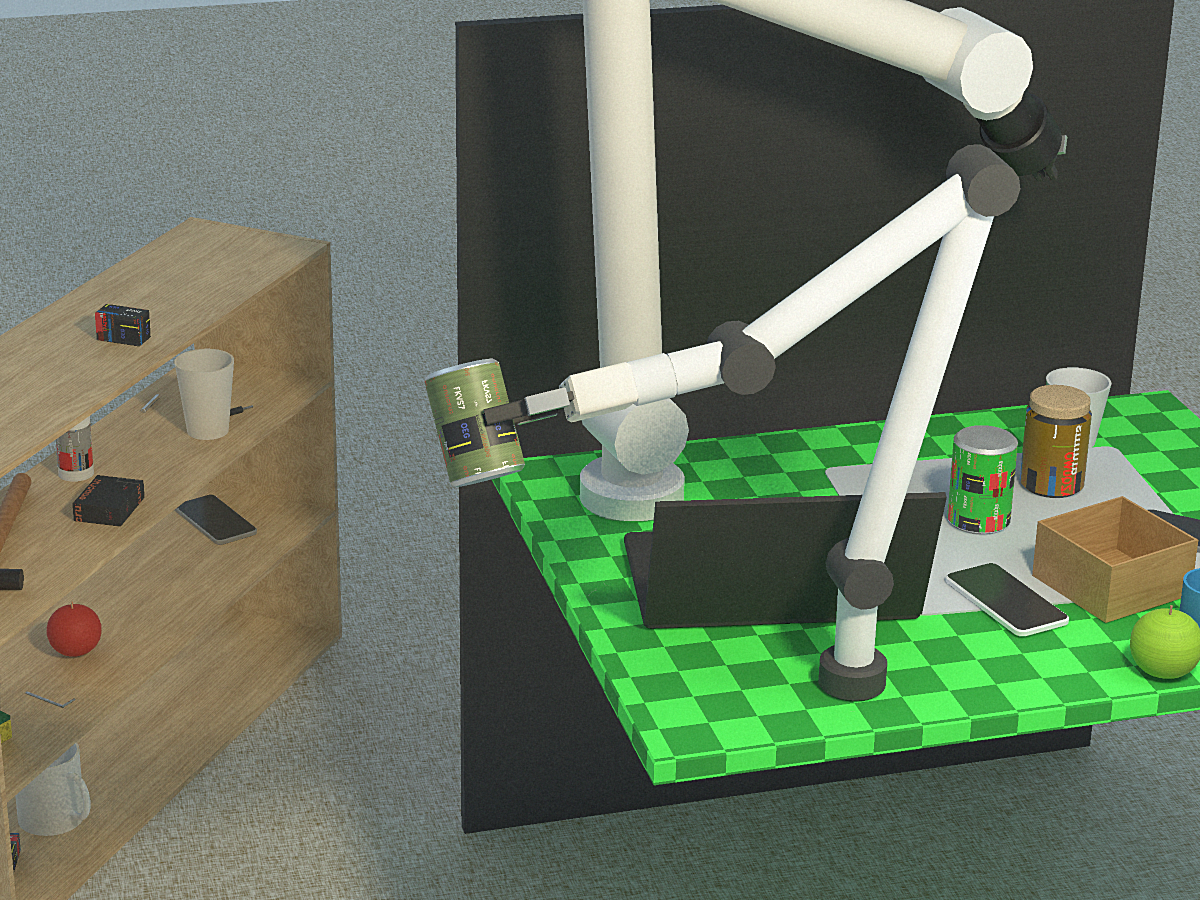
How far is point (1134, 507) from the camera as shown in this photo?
3039 mm

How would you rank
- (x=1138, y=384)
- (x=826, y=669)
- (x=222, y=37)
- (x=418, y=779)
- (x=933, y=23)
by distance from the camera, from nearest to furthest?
(x=826, y=669) → (x=933, y=23) → (x=418, y=779) → (x=1138, y=384) → (x=222, y=37)

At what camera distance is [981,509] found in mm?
3097

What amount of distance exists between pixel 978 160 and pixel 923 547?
0.475 meters

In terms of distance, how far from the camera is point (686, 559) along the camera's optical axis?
9.271 ft

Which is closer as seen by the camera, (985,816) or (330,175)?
(985,816)

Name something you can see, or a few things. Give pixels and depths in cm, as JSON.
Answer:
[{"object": "jar", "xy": [1056, 441], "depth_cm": 316.5}, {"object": "bin", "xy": [1114, 544], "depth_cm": 307.7}]

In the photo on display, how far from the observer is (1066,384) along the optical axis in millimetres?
3350

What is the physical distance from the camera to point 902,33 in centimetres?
297.3

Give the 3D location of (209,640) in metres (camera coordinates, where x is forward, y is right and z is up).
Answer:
(4.096, -0.599, -0.292)

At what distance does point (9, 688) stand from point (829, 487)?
3.745 ft

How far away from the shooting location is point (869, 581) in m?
2.720

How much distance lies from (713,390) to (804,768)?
0.622 metres

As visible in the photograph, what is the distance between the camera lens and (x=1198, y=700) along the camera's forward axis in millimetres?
2819

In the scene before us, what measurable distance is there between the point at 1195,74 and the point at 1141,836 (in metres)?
3.503

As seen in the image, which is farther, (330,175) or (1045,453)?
(330,175)

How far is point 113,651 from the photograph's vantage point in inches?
143.22

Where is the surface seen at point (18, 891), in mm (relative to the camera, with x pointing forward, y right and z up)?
(3500, -762, -579)
